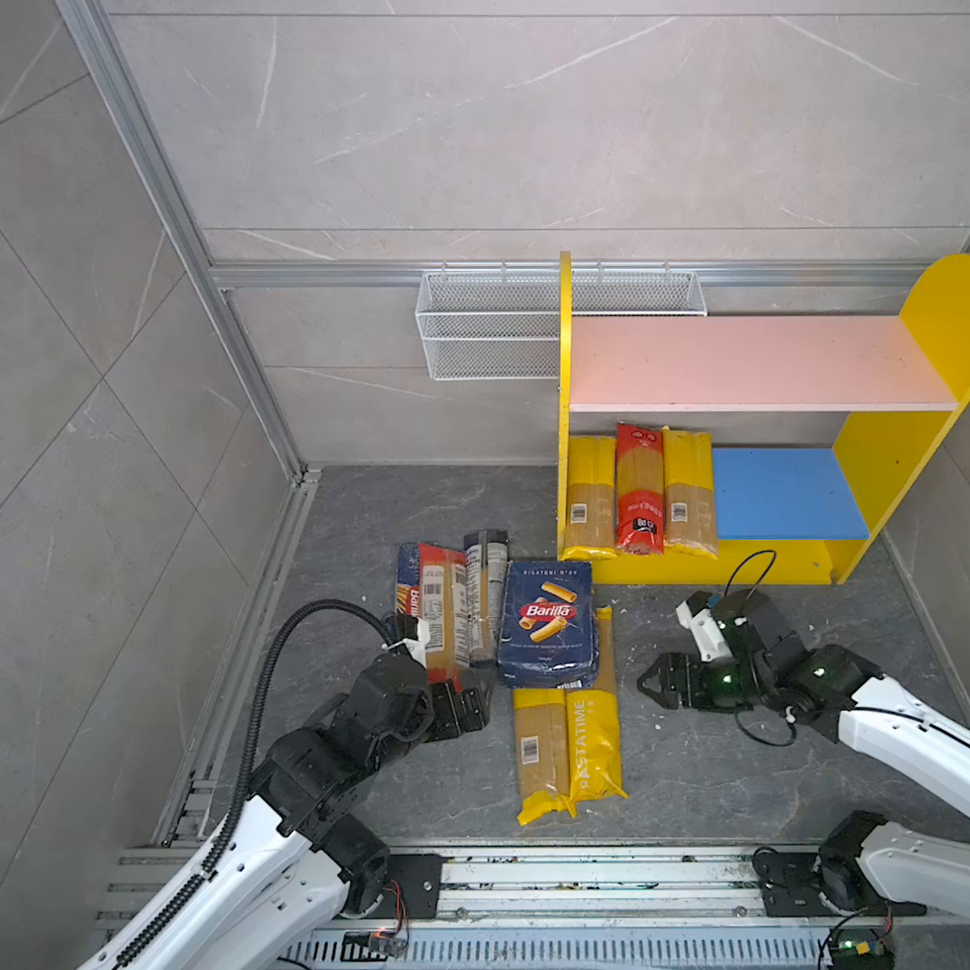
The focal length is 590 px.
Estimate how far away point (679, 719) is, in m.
0.896
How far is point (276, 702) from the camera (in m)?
0.918
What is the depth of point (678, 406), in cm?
74.0
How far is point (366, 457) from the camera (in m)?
1.255
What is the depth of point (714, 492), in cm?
98.0
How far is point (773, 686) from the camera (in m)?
0.605
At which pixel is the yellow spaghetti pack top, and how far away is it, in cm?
(591, 464), 99.7 cm
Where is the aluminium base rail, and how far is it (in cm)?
(409, 905), 73.4 cm
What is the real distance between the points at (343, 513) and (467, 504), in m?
0.242
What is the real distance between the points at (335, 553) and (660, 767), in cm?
67.4
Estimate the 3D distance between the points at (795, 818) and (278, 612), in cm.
86.7
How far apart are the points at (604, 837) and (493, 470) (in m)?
0.708
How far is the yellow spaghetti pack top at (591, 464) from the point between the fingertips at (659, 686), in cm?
38.4
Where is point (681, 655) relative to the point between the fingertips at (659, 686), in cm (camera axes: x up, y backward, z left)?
6.3, 8.5, -1.1
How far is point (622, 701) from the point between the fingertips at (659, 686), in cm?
12.9
